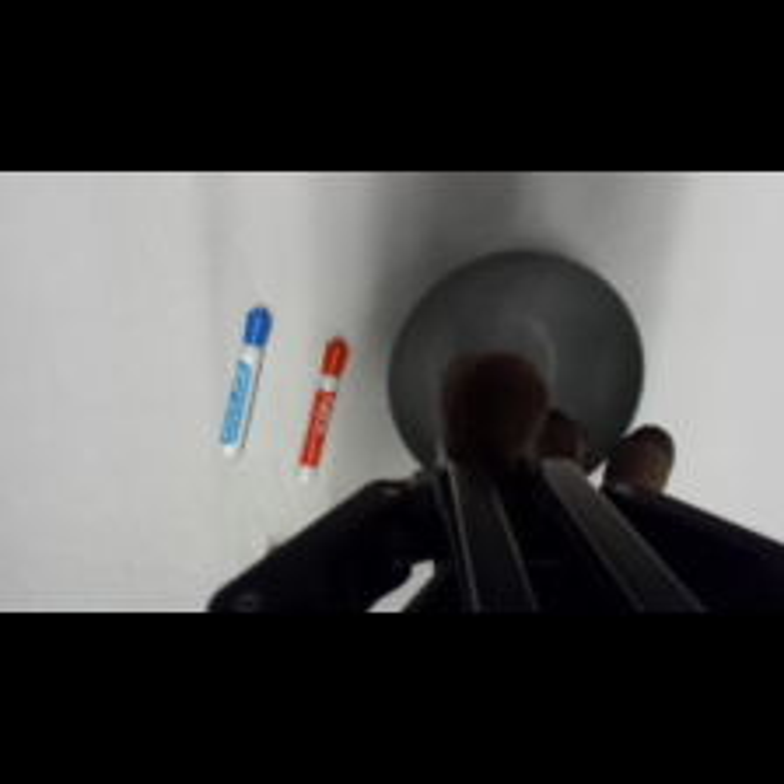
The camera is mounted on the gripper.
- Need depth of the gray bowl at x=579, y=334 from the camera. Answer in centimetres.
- 32.4 centimeters
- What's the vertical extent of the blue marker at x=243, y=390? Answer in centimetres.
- 1.5 centimeters
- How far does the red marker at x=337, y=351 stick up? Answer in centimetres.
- 1.6 centimeters
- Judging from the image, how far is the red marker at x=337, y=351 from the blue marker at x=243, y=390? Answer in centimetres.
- 8.3 centimeters
